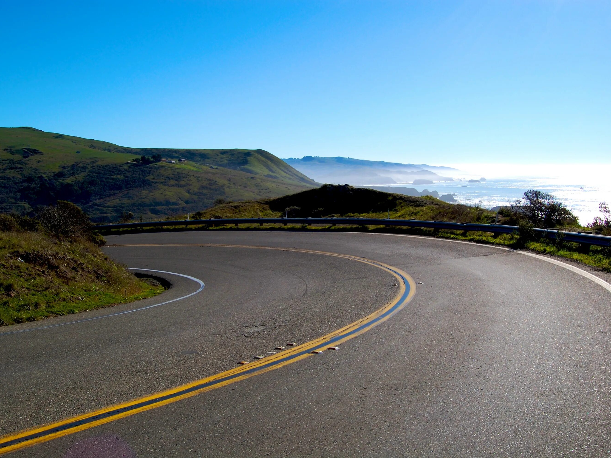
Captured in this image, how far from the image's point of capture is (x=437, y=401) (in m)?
4.22

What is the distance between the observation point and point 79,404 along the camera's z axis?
426cm

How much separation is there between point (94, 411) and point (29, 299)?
19.5 feet

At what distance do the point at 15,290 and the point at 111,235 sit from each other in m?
20.4

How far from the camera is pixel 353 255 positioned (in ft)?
49.1

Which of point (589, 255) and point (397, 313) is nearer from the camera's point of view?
point (397, 313)

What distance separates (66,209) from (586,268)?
1714 cm

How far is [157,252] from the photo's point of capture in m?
19.5

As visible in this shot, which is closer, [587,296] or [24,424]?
[24,424]

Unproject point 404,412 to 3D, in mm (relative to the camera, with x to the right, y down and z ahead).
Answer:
(868, 1609, 4002)

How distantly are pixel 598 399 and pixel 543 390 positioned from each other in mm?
446

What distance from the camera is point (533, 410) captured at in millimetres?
4008

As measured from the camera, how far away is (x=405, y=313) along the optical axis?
744cm

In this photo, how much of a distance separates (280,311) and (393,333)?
2.35 metres

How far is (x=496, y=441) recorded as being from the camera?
139 inches

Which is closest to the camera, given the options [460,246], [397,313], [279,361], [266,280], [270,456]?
[270,456]

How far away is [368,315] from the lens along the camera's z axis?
24.4 feet

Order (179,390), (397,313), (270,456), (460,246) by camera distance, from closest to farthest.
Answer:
1. (270,456)
2. (179,390)
3. (397,313)
4. (460,246)

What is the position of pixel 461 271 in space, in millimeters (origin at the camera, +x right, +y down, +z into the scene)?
(3865, 1054, 11322)

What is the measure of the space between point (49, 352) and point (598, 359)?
662 centimetres

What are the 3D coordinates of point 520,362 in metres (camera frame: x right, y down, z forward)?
(2.42, 1.50, 5.14)

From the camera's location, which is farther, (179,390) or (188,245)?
(188,245)

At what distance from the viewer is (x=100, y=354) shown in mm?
5738
